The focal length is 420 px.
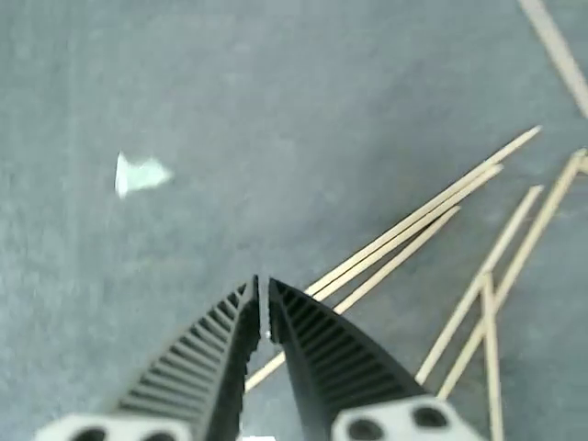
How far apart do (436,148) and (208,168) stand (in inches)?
5.47

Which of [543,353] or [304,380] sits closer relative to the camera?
[304,380]

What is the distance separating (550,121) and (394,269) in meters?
0.132

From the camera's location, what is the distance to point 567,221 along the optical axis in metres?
0.258

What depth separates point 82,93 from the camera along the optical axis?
0.811ft

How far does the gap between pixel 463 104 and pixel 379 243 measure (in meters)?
0.098

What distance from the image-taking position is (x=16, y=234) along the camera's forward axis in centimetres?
25.3

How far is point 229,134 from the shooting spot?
250mm

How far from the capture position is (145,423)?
0.239ft

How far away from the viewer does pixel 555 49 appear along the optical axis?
0.836 ft

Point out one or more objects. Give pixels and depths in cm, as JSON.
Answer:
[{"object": "small white paper scrap", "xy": [140, 174], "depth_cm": 25.0}]

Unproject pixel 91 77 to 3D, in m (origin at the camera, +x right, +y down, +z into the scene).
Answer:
(-0.115, -0.082, 0.247)

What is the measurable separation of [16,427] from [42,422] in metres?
0.018

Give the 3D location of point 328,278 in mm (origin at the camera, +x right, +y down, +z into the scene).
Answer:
(25, 38, 253)

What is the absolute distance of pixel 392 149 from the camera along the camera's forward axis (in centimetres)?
25.3

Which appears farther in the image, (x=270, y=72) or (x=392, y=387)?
(x=270, y=72)

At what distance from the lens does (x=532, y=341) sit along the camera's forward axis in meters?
0.260
